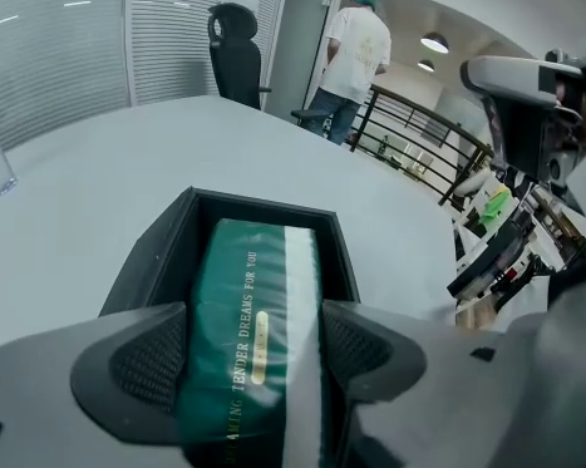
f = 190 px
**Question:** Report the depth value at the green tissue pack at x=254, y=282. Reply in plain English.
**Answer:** 9.7cm.

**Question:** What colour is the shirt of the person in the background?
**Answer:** White

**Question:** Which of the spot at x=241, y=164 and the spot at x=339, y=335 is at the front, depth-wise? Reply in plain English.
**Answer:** It's the spot at x=339, y=335.

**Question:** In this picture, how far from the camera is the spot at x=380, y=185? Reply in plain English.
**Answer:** About 44.6cm from the camera.

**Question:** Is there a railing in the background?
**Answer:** Yes, there is a dark railing in the background.

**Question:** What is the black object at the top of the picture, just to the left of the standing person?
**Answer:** It is an office chair.

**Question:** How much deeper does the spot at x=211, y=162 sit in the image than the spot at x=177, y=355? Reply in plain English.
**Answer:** Estimated 24.7cm.

